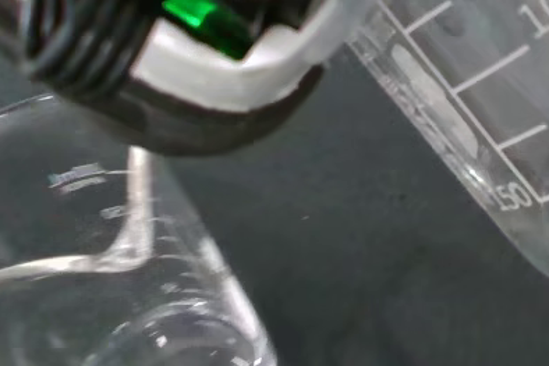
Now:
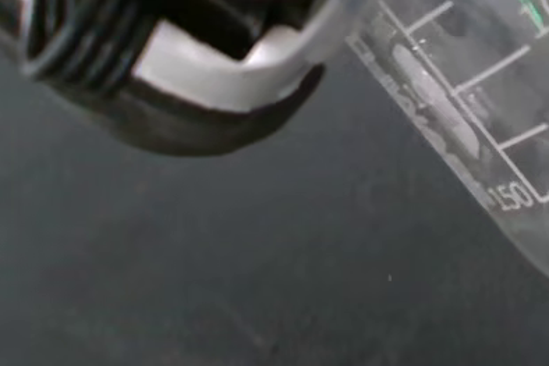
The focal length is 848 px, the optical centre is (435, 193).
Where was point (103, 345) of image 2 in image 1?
[262, 189]
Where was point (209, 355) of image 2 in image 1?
[353, 197]
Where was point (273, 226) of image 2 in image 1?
[374, 117]
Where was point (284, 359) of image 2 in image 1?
[412, 200]
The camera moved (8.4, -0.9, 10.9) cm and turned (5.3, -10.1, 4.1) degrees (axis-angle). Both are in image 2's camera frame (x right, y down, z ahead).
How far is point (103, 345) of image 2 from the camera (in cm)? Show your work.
Same point in image 1: (262, 189)
Lens distortion: small
Without the rotation = (262, 189) rotated by (-5.3, 10.1, -4.1) degrees = (416, 274)
Parallax in x = 416 − 103 = 313 px
Pixels from centre = 416 − 435 = -19 px
Depth = (focal length × move right − pixels from centre × move ahead) ÷ parallax = (848 × 8.4 − (-19) × 10.9) ÷ 313 = (7123.2 − (-207.1)) ÷ 313 = 7330.3 ÷ 313 = 23.4 cm
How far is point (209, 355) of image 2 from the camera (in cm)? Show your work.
Same point in image 1: (353, 197)
Lens distortion: small
Without the rotation = (353, 197) rotated by (-5.3, 10.1, -4.1) degrees = (506, 276)
Parallax in x = 506 − 209 = 297 px
Pixels from centre = 506 − 435 = 71 px
Depth = (focal length × move right − pixels from centre × move ahead) ÷ parallax = (848 × 8.4 − 71 × 10.9) ÷ 297 = (7123.2 − 773.9) ÷ 297 = 6349.3 ÷ 297 = 21.4 cm
